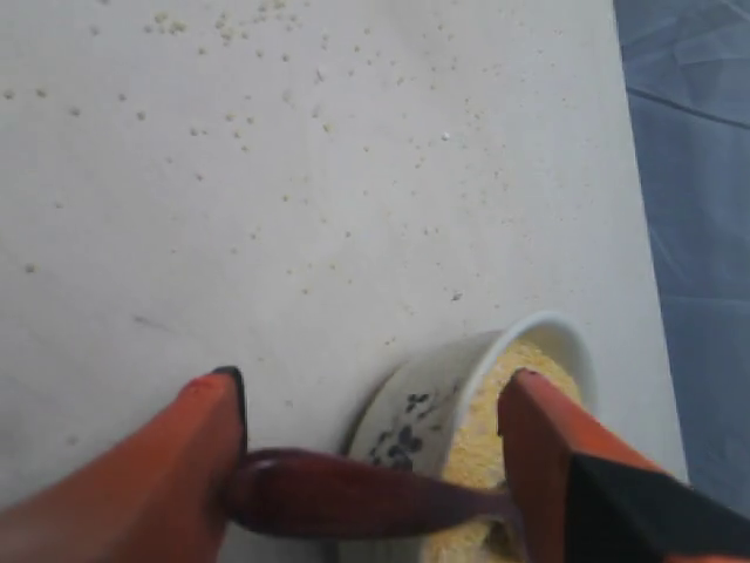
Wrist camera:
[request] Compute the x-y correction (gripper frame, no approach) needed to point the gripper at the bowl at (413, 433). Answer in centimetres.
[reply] 0.9 to the right; 2.7 down
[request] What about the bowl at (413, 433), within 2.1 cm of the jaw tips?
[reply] no
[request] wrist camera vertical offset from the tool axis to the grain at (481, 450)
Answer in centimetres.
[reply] 4.3 down
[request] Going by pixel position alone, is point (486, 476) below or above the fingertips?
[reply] below
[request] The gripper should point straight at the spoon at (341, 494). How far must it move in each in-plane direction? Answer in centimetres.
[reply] 0.7 to the left; 0.4 down
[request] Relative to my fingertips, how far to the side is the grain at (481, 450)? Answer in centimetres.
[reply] 3.0 to the right
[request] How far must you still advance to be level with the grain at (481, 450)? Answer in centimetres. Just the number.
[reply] 3.9
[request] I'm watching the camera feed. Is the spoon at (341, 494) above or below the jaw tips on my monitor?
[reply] below
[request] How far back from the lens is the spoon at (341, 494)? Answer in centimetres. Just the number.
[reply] 10.2
